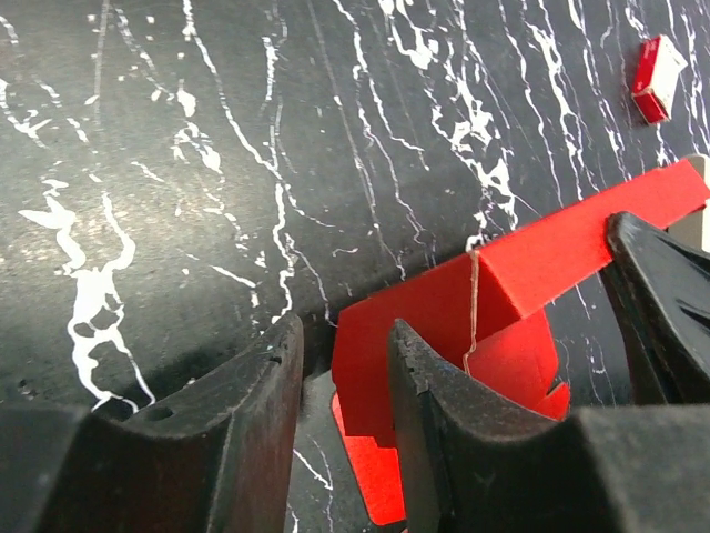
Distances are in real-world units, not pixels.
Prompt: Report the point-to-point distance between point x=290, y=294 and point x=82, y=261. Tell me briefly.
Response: It's about 7.5 cm.

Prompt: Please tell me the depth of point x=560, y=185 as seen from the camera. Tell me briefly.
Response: Approximately 32.1 cm.

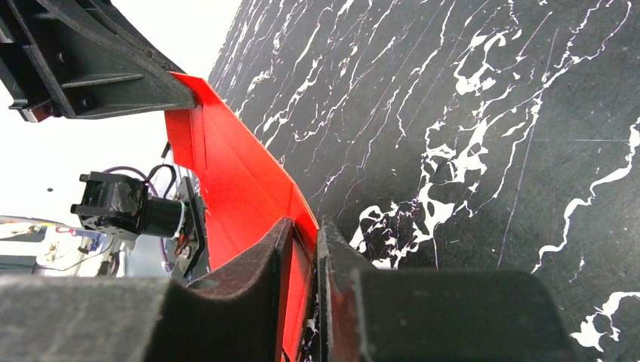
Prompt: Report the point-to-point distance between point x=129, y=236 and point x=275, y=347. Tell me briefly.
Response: It's about 48.4 cm.

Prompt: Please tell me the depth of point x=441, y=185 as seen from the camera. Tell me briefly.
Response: Approximately 20.0 cm.

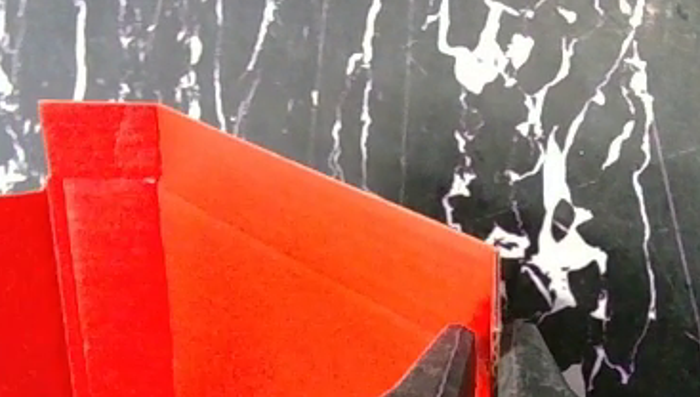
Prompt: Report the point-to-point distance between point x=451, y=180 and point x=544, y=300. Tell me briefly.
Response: It's about 4.1 cm.

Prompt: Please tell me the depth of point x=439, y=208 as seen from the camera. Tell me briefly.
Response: Approximately 21.7 cm.

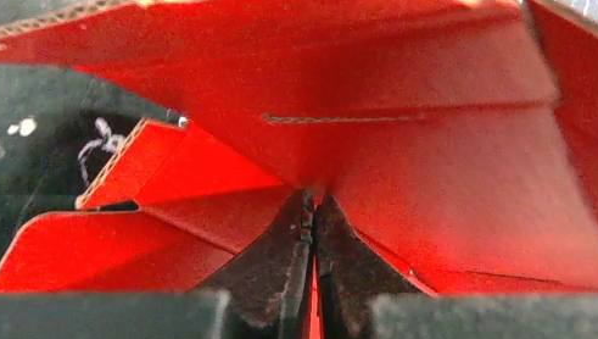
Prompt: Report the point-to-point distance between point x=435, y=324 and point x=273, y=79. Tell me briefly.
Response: It's about 5.9 cm.

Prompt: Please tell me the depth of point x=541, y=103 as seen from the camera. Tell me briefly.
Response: Approximately 6.7 cm.

